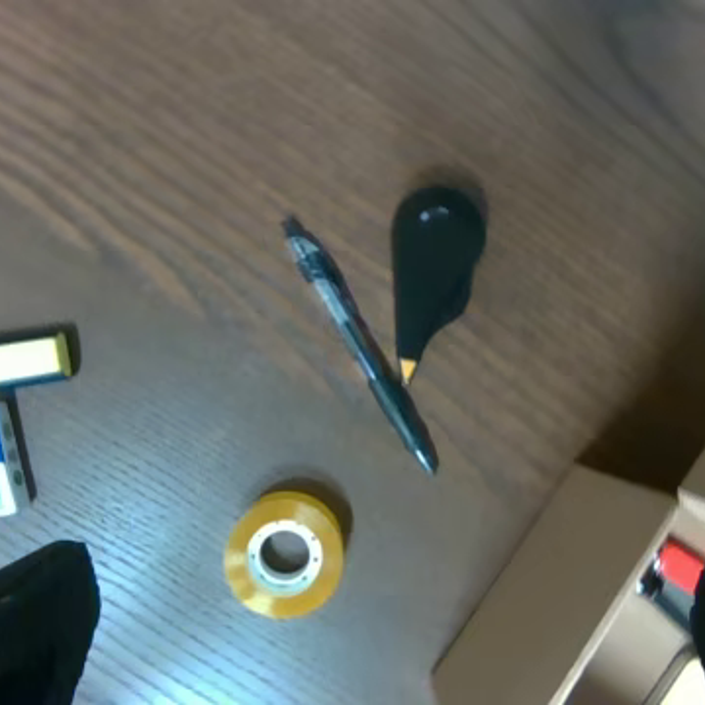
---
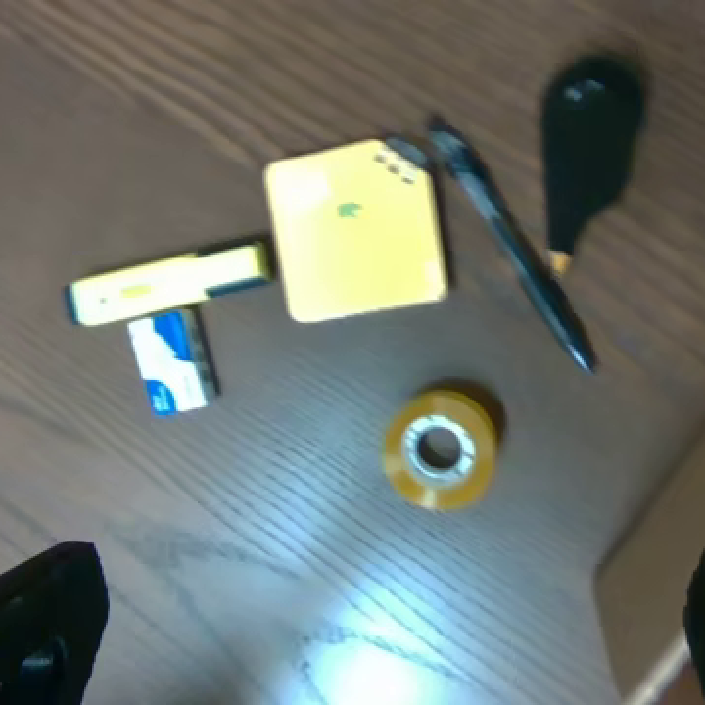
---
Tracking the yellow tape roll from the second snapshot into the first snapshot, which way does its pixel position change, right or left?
Left.
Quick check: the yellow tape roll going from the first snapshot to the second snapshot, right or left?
Right.
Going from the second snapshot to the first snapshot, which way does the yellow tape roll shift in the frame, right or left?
Left.
